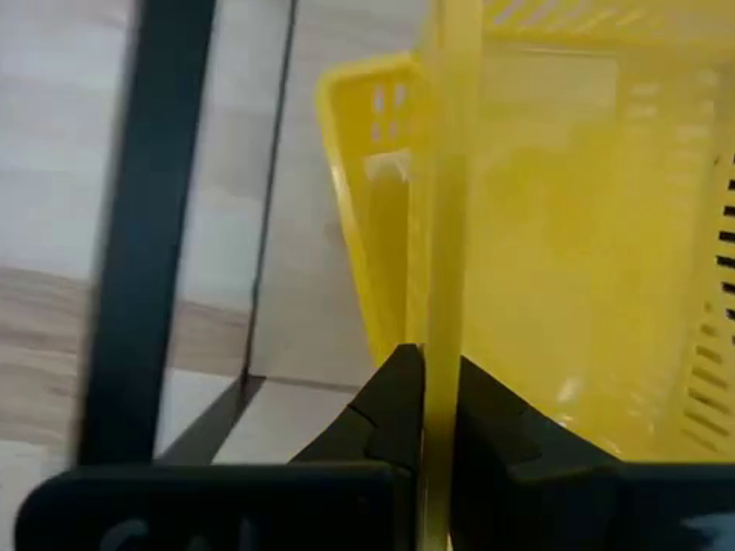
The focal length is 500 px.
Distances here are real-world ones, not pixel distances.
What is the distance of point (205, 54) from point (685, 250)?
0.237 meters

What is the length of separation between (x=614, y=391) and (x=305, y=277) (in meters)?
0.139

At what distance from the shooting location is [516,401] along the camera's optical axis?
0.076 meters

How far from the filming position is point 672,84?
183 mm

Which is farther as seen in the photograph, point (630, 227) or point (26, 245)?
point (26, 245)

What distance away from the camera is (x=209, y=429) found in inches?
9.68

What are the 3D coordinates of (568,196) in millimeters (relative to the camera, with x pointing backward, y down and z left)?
(-186, -30, -76)

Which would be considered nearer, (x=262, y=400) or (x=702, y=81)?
(x=702, y=81)

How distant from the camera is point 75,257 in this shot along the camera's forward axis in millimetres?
243

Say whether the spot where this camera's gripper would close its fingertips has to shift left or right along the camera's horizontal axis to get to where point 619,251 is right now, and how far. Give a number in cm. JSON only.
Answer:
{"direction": "right", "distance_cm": 8.8}

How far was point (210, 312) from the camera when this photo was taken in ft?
0.811

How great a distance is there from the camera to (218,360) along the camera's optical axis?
24.7cm

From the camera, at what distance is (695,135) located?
0.618 feet

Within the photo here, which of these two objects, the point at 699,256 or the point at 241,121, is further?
the point at 241,121

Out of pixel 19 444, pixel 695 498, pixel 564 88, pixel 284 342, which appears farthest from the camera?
pixel 19 444

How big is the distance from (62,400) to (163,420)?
0.160 ft

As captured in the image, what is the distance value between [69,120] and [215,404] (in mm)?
158

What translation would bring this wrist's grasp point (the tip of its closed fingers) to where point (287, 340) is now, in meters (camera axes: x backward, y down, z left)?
(-0.103, 0.008, 0.046)

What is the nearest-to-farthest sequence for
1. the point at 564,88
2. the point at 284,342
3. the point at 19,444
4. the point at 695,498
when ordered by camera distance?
1. the point at 695,498
2. the point at 564,88
3. the point at 284,342
4. the point at 19,444

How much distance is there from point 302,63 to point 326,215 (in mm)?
67

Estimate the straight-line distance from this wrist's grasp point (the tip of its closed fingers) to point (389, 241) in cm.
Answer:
10.9

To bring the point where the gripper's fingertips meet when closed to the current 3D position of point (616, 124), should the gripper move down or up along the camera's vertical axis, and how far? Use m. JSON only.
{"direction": "up", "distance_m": 0.077}

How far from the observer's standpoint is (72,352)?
241mm

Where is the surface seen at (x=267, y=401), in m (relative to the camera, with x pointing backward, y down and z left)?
(-0.249, 0.064, 0.050)

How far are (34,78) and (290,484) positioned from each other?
284 millimetres

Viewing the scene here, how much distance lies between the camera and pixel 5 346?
238mm

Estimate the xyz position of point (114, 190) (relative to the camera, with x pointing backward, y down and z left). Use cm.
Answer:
(-24.2, -4.1, 12.3)
